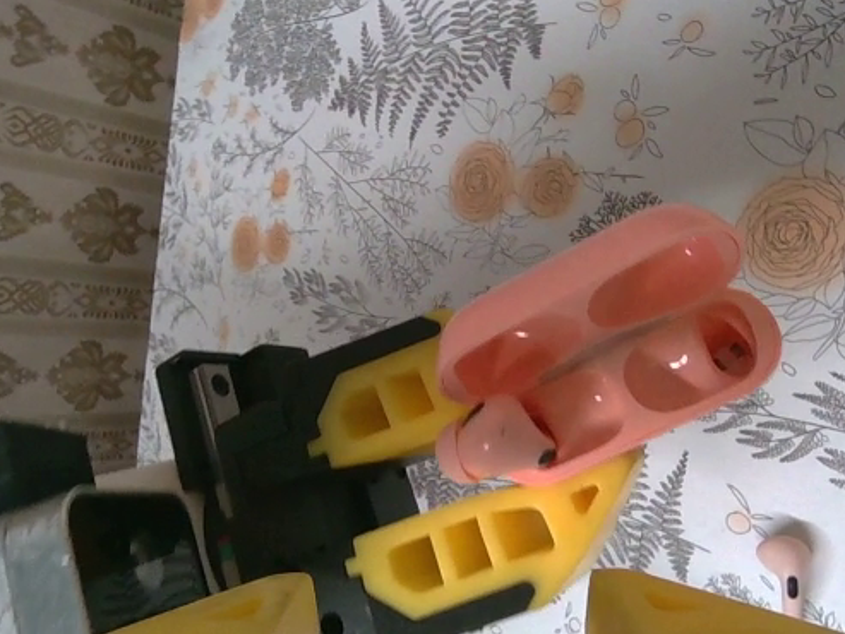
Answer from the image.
> Suppose the planner mirrors the frame horizontally. Which side, left or right, holds the earbud near (787, 559)?
a: right
b: left
b
> If this photo were flipped top to bottom, which half would the coral-pink charging case near (623, 338) appear in, right or left?
a: right
b: left
a
> Which way should the camera pan to push the earbud near (787, 559) out of the frame as quickly as possible: right or left?
a: left
b: right
a
